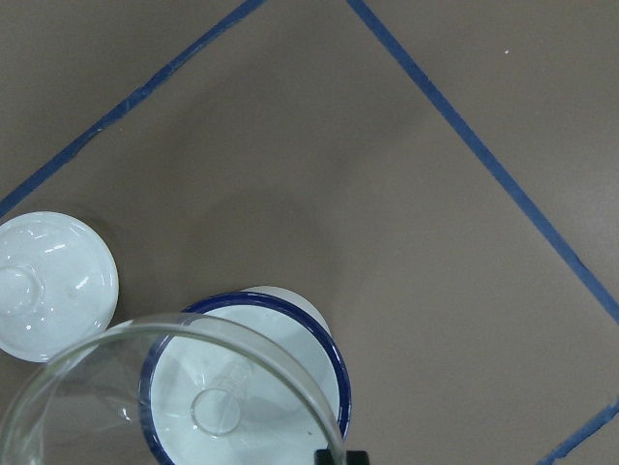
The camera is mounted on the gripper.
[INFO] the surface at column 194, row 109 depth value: 0.34 metres
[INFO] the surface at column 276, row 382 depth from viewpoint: 0.19 metres
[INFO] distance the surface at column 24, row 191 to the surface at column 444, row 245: 0.32 metres
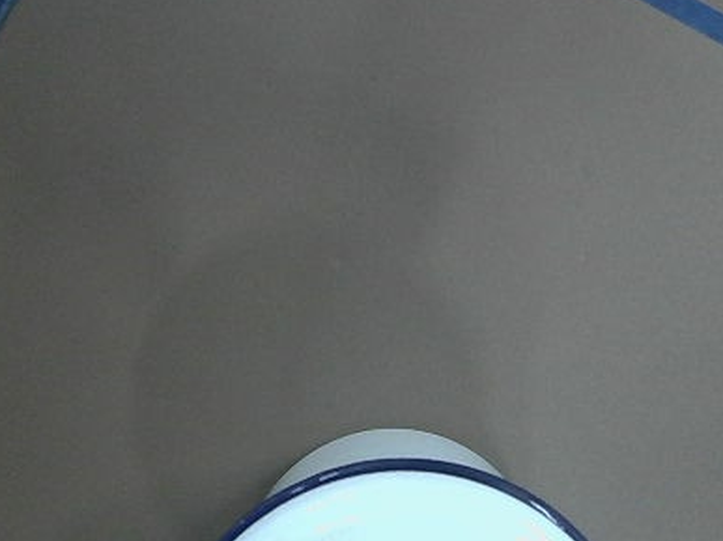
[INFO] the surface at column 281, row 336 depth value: 0.29 metres
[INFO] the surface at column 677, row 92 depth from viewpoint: 0.30 metres
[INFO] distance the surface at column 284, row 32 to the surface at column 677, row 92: 0.14 metres
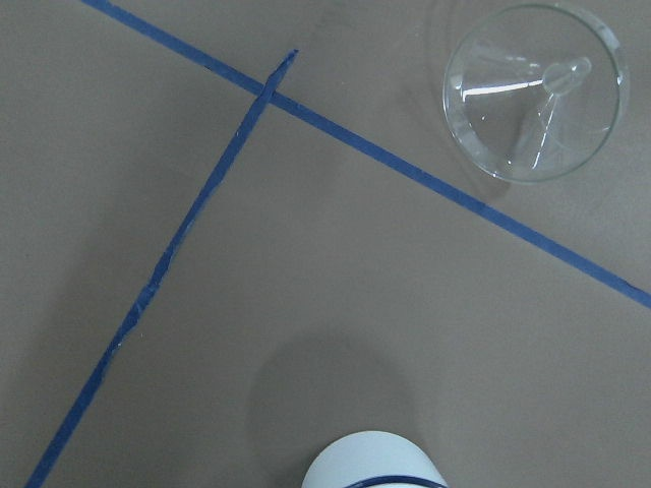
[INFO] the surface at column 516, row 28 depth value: 0.35 metres
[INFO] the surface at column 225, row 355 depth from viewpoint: 0.33 metres
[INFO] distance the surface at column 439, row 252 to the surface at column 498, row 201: 0.06 metres
